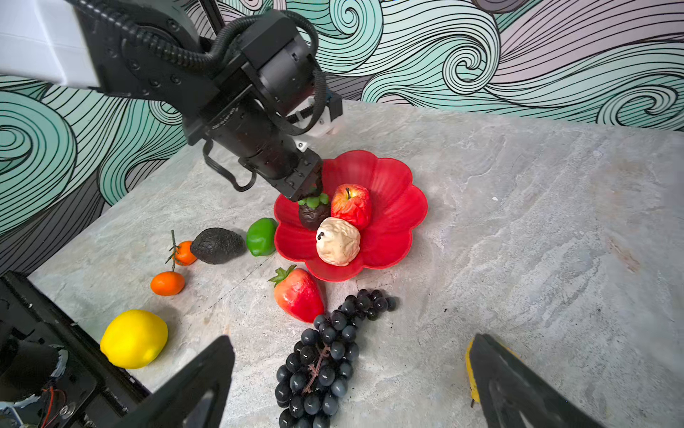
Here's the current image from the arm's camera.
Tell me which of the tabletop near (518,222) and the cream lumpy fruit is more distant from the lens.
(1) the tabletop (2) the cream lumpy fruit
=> (1)
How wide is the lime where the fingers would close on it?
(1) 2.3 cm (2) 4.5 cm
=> (2)
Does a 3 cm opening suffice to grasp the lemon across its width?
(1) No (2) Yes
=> (1)
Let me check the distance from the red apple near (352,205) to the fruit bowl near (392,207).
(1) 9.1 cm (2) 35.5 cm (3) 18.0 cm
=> (1)
